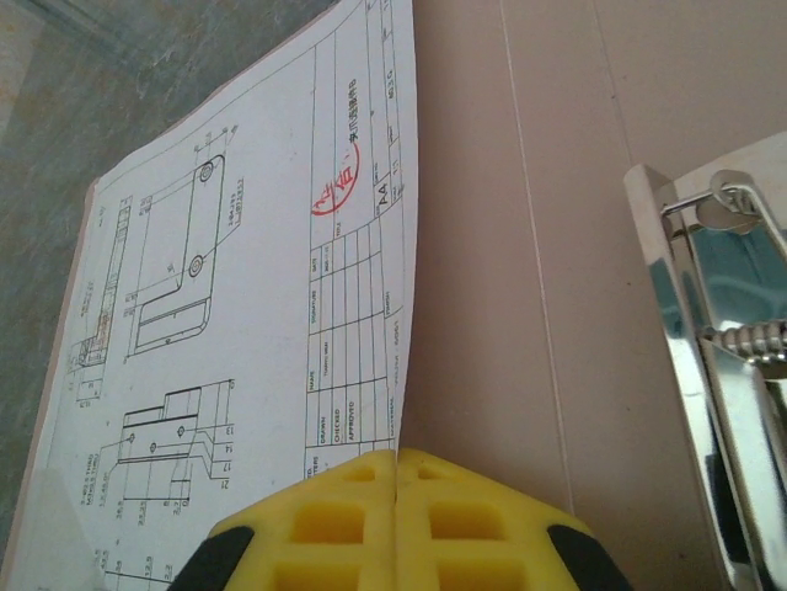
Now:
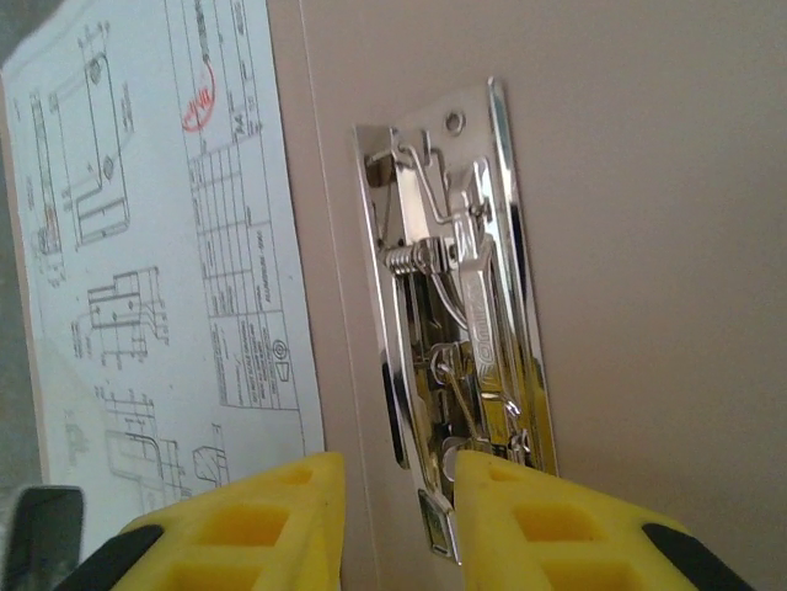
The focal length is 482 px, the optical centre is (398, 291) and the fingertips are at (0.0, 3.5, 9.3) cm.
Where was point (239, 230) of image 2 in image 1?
[375, 324]
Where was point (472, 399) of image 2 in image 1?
out of view
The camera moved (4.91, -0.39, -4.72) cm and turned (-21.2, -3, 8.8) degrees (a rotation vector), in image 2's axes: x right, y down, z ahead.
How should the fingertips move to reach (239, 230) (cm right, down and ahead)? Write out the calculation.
In image 1: (375, 324)
Lens distortion: small
Without the rotation = (375, 324) rotated by (21.2, 3, -8.8) degrees = (391, 143)
Shift in x = 391 - 239 = 152 px
Pixels from centre = 391 - 398 = -7 px
Depth = (focal length × move right - pixels from centre × move ahead) / shift = (482 × 4.91 - (-7) × (-4.72)) / 152 = (2366.62 - 33.04) / 152 = 2333.58 / 152 = 15.4 cm
Right of the camera = (x - centre x) × depth / focal length = (239 - 398) × 15.4 / 482 = -5.1 cm
Down from the camera = (y - centre y) × depth / focal length = (230 - 291) × 15.4 / 482 = -1.9 cm
From the fingertips = (right, down, depth) - fingertips = (-5.1, -1.9, 15.4) - (0.0, 3.5, 9.3) = (-5.1, -5.4, 6.1) cm
Between the fingers? no
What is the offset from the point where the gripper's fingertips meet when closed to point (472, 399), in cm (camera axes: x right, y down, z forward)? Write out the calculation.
In image 1: out of view, so can't triangulate
Estimated depth ≈ 10.6 cm
Right of the camera = (x - centre x) × depth / focal length = (472 - 398) × 10.6 / 482 = 1.6 cm
Down from the camera = (y - centre y) × depth / focal length = (399 - 291) × 10.6 / 482 = 2.4 cm
From the fingertips = (right, down, depth) - fingertips = (1.6, 2.4, 10.6) - (0.0, 3.5, 9.3) = (1.6, -1.1, 1.3) cm
Between the fingers? no
